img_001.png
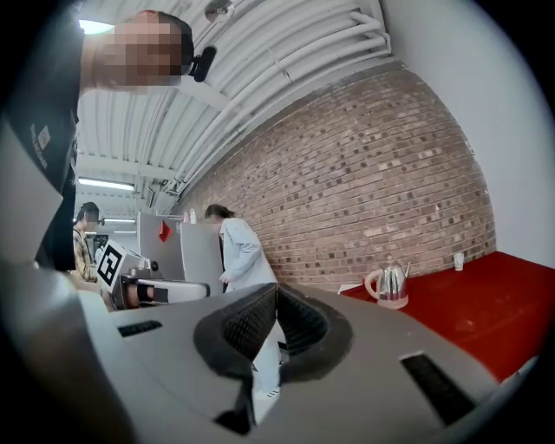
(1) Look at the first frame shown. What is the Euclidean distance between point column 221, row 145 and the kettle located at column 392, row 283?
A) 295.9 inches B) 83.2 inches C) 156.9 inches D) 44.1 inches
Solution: B
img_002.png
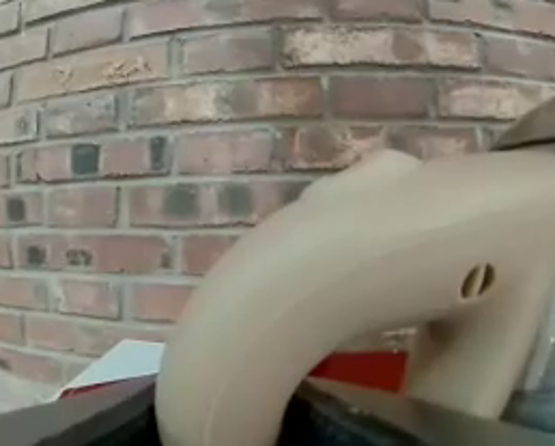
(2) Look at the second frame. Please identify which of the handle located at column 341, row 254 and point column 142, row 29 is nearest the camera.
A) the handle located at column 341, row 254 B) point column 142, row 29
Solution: A
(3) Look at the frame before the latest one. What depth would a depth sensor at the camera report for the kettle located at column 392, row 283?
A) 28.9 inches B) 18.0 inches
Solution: B
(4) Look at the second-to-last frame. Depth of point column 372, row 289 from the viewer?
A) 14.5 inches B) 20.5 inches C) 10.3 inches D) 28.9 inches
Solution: B
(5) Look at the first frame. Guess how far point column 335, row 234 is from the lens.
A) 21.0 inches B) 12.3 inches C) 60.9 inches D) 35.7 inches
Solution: D
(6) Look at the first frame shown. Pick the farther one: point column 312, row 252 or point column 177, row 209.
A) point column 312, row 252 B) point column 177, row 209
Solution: B
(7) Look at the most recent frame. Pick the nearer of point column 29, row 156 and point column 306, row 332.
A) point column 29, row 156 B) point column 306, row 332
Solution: B
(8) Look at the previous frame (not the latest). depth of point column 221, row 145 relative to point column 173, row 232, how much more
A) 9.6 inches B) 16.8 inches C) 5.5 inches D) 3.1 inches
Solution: B
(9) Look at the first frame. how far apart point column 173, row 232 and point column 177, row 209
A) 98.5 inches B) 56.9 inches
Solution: A
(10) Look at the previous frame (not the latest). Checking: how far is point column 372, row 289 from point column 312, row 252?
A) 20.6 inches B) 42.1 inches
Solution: A
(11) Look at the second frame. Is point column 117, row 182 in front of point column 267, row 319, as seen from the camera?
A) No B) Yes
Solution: A
